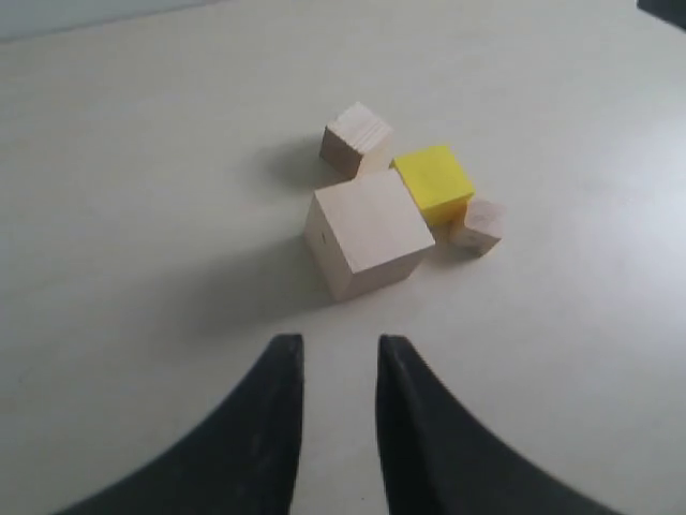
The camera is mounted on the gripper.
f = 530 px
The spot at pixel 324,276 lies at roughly 49.2 centimetres from the camera.
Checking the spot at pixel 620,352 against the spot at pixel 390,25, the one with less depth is the spot at pixel 620,352.
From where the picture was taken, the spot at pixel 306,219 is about 48.4 centimetres away.
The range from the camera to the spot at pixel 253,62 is 59.9 centimetres.
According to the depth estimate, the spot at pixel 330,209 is 43.5 centimetres from the camera.
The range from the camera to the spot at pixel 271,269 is 48.8 centimetres.
